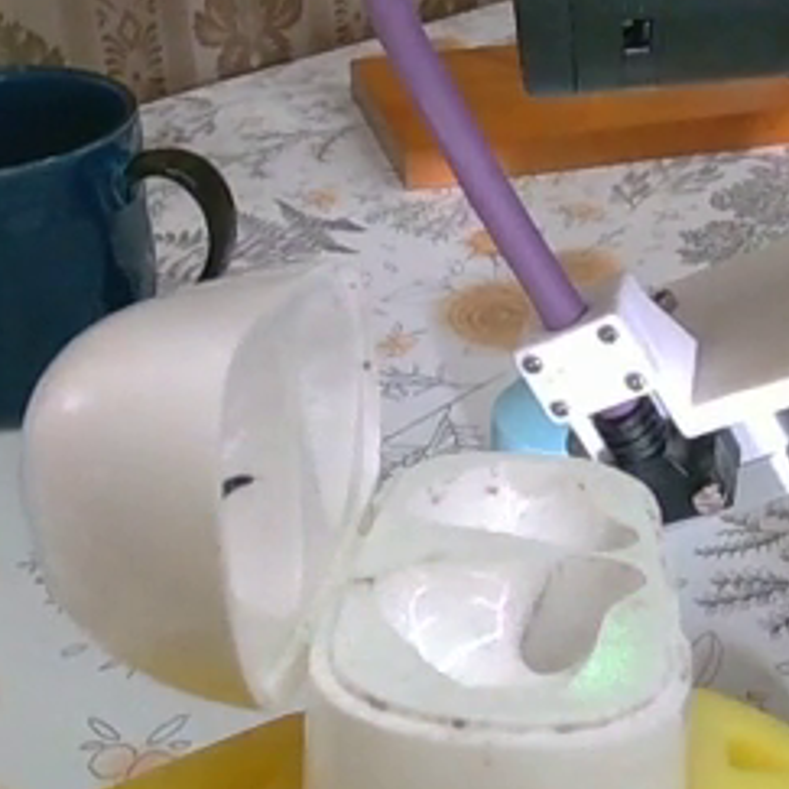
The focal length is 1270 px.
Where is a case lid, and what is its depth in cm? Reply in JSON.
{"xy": [199, 433], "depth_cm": 6.4}
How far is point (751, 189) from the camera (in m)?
0.529
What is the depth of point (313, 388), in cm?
8.1
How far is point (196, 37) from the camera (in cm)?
64.9
